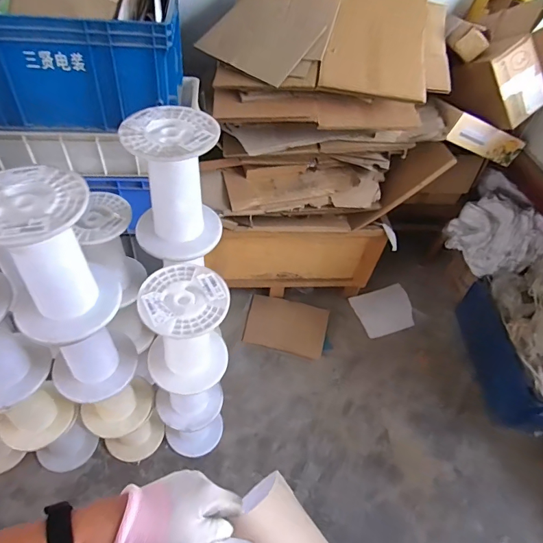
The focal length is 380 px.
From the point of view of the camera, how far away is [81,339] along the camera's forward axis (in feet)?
2.59

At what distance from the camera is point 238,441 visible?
4.839 ft

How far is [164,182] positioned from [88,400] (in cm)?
61.1

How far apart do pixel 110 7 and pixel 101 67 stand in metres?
0.13

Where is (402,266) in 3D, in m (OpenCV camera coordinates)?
(0.739, -0.028, 2.276)

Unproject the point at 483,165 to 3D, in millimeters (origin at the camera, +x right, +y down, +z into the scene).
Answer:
(904, -457, 1761)

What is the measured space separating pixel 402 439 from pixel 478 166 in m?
1.20

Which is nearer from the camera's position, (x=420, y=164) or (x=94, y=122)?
(x=94, y=122)

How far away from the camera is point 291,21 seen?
137.2 cm

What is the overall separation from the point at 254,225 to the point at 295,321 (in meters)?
0.59

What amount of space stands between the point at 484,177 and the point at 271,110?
3.963 ft

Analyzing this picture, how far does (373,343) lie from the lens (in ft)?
5.97

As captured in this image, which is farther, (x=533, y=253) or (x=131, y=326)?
(x=533, y=253)

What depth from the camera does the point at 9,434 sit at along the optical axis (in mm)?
1122

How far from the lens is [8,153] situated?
1.03m

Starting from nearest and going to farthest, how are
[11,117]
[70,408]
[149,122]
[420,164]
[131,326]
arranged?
1. [149,122]
2. [11,117]
3. [70,408]
4. [131,326]
5. [420,164]

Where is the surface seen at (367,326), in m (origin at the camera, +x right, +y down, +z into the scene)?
(0.462, 0.272, 1.925)

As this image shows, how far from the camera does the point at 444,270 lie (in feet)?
6.92

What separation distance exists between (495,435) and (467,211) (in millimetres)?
966

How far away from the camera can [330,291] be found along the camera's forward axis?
2.04 metres

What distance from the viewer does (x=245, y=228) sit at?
1.55 meters

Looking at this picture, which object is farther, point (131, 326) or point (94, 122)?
point (131, 326)

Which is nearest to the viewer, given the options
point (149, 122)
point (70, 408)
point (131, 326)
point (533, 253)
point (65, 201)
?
point (65, 201)
